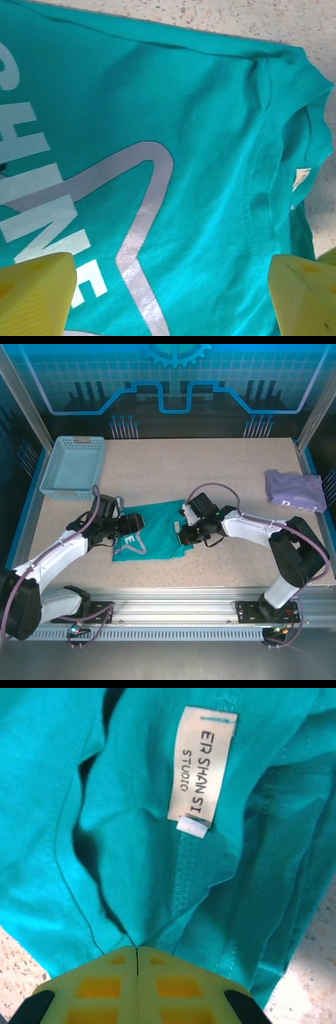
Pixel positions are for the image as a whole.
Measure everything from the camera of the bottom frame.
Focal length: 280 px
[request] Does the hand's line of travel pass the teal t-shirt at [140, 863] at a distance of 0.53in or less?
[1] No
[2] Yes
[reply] [1]
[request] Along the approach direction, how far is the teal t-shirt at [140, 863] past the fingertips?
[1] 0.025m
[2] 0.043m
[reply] [1]
